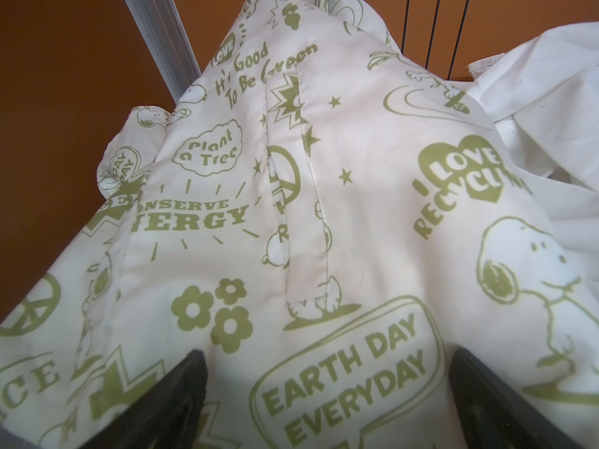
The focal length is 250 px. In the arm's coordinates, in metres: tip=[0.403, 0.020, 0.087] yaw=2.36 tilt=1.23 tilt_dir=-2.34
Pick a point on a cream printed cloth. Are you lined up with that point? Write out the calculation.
Cream printed cloth: at (330, 217)
Where the gripper would land if lowered straight down: (330, 365)
Offset right in the picture ≈ 0.002 m
Offset up in the picture ≈ 0.047 m
Picture right, in the arm's axes = (cos(yaw), sin(yaw)) = (cos(2.36), sin(2.36)) = (-0.710, 0.704)
Picture up, in the arm's axes = (-sin(yaw), cos(yaw)) = (-0.704, -0.710)
Move = offset right · picture right + offset up · picture up = 0.002 · (-0.710, 0.704) + 0.047 · (-0.704, -0.710) = (-0.035, -0.032) m
New position = tip + move = (0.403, 0.020) + (-0.035, -0.032) = (0.368, -0.012) m
Length of the move = √((-0.035)² + (-0.032)²) = 0.047 m
Lined up (within 0.02 m)? 0.047 ≥ 0.02, so no
